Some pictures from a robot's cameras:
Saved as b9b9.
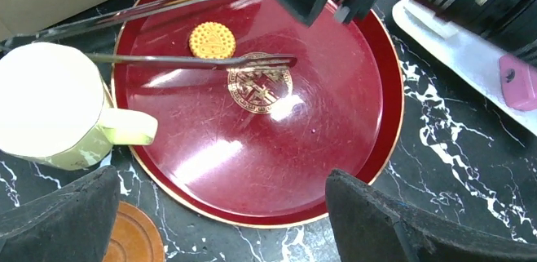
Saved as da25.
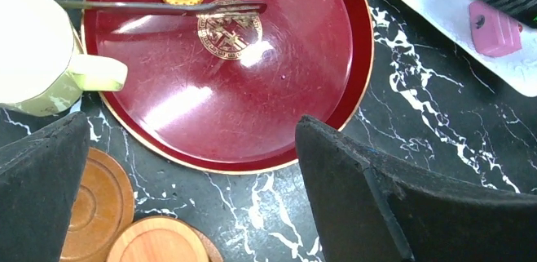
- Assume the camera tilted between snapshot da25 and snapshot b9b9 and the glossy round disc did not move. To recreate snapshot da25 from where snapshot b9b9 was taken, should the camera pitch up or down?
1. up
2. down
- 2. down
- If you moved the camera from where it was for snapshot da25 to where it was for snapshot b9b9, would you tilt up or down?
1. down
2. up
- 2. up
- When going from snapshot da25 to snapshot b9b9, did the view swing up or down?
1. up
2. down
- 1. up
